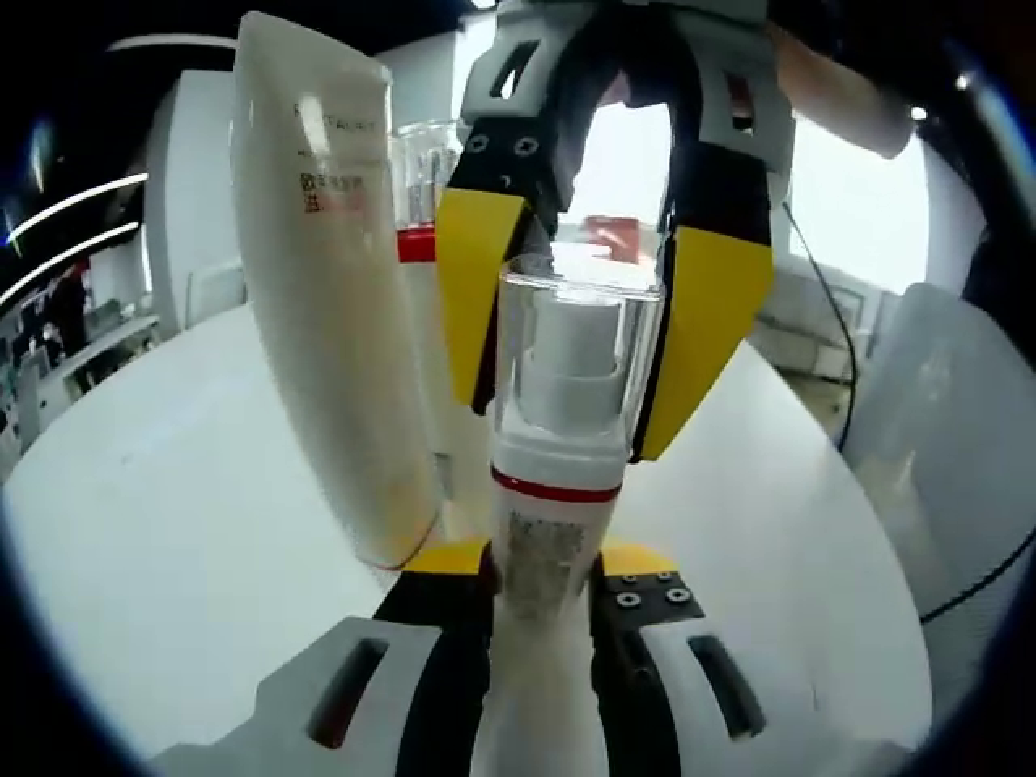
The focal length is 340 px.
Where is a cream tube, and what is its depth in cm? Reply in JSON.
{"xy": [340, 230], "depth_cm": 6.0}
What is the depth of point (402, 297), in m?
0.090
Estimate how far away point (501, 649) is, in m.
0.099
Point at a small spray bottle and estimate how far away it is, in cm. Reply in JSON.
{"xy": [577, 327], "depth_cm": 5.3}
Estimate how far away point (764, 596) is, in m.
0.105
